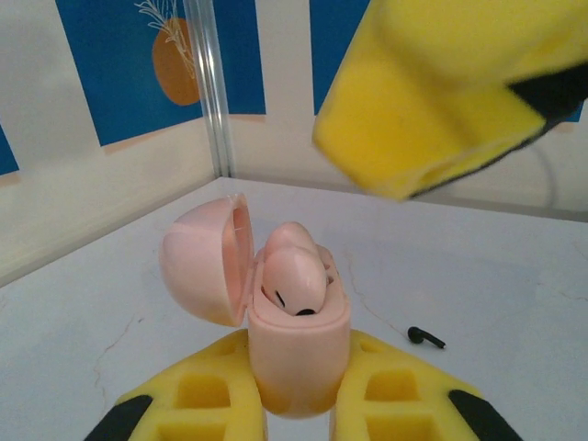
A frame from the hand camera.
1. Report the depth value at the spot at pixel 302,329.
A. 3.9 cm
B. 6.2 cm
B. 6.2 cm
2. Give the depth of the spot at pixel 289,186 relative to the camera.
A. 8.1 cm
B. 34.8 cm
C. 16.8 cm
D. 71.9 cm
D. 71.9 cm
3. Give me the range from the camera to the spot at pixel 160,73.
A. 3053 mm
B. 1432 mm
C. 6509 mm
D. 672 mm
D. 672 mm
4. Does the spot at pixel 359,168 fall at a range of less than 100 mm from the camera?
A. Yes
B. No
A. Yes
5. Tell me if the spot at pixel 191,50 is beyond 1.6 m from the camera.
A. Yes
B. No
B. No
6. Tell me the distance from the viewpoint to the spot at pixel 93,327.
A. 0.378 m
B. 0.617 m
A. 0.378 m
